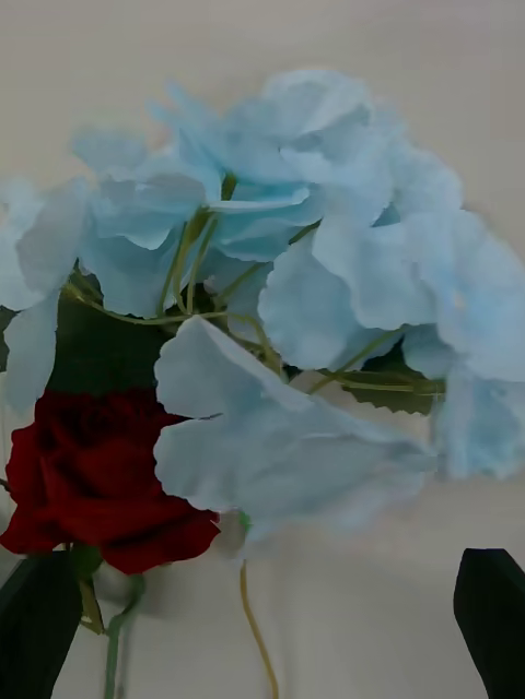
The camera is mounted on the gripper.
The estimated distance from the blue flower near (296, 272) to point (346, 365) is 3.2 cm.
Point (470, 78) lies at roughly 15.2 cm from the camera.
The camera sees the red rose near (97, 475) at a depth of 15.7 cm.
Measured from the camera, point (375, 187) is 10.9 cm away.
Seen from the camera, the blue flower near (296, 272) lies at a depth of 10.1 cm.
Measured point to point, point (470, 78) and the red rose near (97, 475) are 19.7 cm apart.
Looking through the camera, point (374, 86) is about 16.0 cm away.
